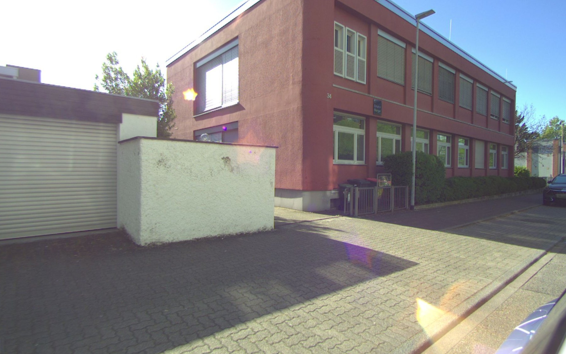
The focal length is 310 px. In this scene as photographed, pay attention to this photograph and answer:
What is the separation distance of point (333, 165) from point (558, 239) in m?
6.31

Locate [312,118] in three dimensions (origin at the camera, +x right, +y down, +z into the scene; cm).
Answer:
(100, -192, 1066)

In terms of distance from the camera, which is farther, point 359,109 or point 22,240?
point 359,109

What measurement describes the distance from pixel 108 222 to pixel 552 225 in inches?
483

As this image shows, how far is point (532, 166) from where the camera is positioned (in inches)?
1704

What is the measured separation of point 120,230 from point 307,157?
20.6 ft

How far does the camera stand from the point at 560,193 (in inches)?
611

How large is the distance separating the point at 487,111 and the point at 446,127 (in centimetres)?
798

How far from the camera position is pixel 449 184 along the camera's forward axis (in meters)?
14.9

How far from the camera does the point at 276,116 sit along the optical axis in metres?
11.9

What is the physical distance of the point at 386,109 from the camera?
1329cm

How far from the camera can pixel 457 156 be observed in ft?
61.8

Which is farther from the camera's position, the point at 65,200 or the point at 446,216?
the point at 446,216

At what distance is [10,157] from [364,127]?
37.6ft

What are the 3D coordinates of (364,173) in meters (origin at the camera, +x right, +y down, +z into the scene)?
(3.38, -0.14, 12.86)

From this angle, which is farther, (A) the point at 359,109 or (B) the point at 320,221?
(A) the point at 359,109

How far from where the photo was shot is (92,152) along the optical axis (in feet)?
21.2

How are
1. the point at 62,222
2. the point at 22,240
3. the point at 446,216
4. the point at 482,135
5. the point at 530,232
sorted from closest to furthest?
1. the point at 22,240
2. the point at 62,222
3. the point at 530,232
4. the point at 446,216
5. the point at 482,135

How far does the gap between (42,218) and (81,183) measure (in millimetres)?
905

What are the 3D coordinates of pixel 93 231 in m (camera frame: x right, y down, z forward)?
(-3.91, 1.09, 6.32)

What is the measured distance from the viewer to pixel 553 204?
1563 cm

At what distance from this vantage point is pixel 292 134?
37.0ft

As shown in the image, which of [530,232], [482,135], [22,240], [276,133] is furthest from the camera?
[482,135]
